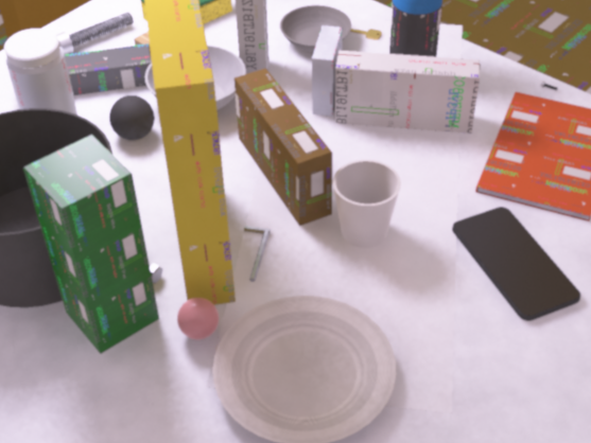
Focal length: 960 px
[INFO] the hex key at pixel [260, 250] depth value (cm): 107
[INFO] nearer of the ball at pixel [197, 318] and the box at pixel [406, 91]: ball
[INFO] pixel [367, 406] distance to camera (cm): 91
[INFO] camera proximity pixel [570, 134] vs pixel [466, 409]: pixel [466, 409]
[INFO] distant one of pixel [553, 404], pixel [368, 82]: pixel [368, 82]
